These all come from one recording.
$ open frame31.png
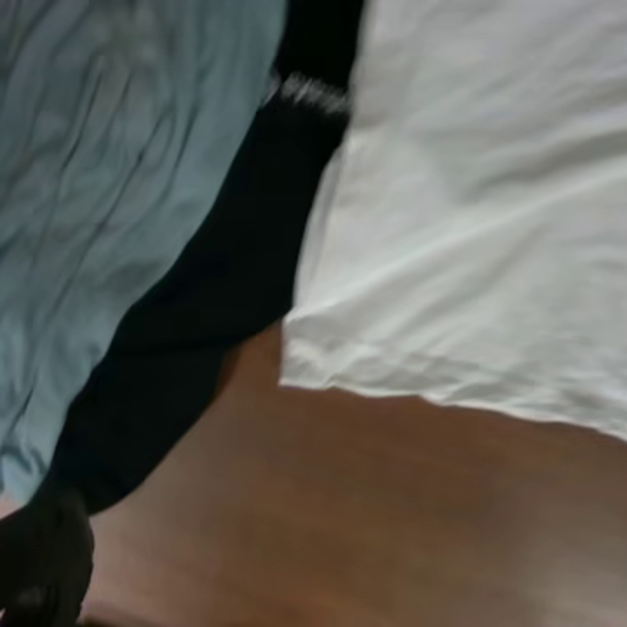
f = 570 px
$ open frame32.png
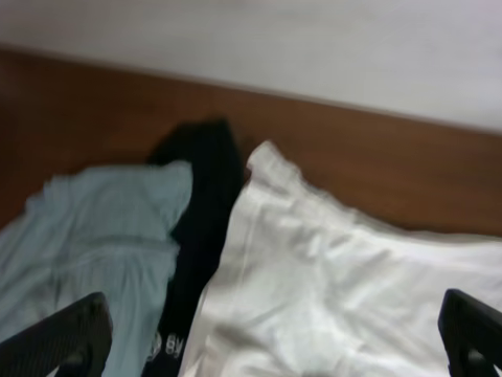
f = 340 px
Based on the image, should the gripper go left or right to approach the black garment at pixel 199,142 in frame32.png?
left
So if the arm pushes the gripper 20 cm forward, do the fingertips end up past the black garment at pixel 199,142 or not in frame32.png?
no
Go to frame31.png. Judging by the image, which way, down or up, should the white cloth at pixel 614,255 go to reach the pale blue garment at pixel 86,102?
up
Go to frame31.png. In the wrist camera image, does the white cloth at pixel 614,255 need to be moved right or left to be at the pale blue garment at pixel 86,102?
left
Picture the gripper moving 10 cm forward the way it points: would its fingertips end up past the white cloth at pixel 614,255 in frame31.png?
no
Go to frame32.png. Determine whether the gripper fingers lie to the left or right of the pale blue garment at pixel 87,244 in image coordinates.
right
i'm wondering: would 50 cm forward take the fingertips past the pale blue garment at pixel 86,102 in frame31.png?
yes
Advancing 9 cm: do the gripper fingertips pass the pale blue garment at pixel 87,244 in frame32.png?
no
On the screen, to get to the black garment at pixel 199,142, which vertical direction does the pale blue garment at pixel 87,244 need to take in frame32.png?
up
